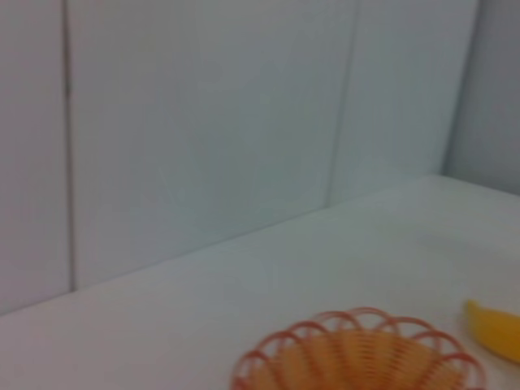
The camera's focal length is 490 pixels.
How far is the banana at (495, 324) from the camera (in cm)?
42.7
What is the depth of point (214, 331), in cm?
41.3
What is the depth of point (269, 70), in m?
0.538
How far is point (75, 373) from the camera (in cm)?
35.5
